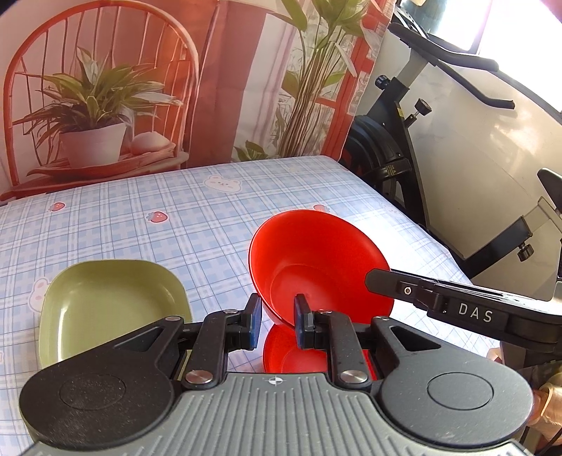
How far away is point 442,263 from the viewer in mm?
442

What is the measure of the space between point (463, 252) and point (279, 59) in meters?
0.976

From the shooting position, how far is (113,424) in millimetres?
37

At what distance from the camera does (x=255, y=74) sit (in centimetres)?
50.4

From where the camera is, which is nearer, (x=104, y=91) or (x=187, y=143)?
(x=104, y=91)

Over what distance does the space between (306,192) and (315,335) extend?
0.416m

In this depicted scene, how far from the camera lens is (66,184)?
1.372 ft

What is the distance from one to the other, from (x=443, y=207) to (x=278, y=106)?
792mm

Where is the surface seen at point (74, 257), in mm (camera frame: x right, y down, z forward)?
(-258, 27, 264)

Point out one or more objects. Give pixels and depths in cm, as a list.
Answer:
- checked tablecloth (176,218): 36.3 cm
- green plate (105,309): 22.6 cm

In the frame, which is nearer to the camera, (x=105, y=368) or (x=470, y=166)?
(x=105, y=368)

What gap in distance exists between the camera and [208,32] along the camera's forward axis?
1.232ft

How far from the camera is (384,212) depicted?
516 mm

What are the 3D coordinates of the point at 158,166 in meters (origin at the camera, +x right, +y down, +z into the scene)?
(-0.267, -0.161, 0.542)

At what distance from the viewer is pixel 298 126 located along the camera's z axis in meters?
0.673

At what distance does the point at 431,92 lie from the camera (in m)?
0.817

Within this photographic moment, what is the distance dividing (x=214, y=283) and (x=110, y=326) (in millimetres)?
132
